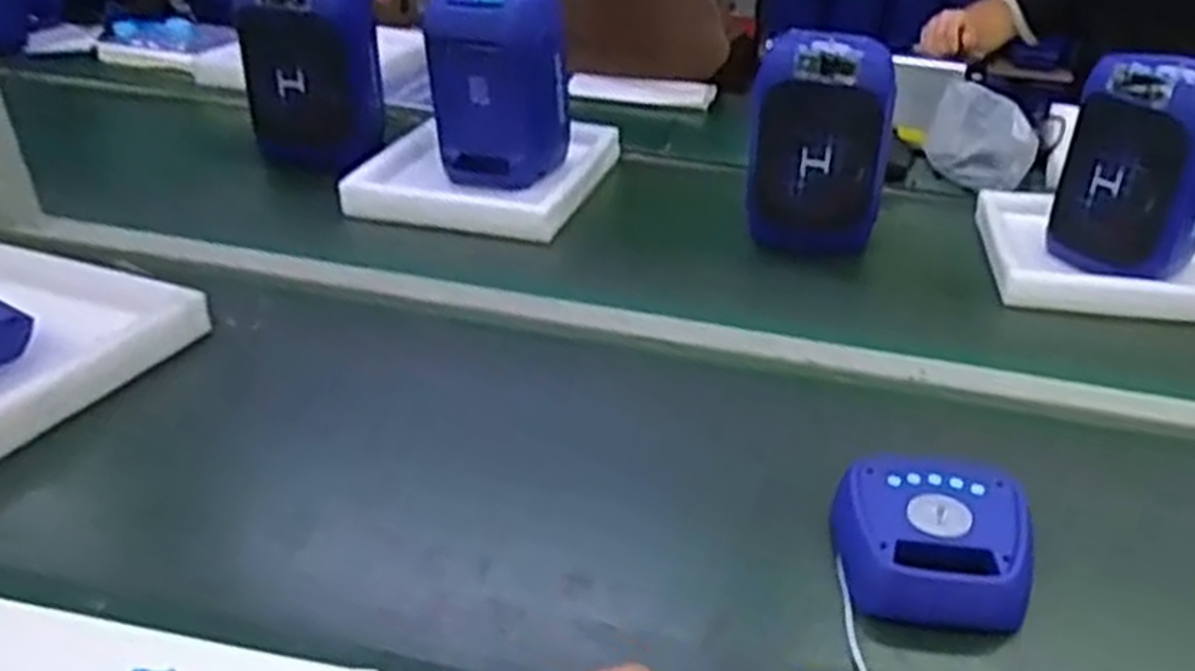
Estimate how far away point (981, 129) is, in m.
1.462
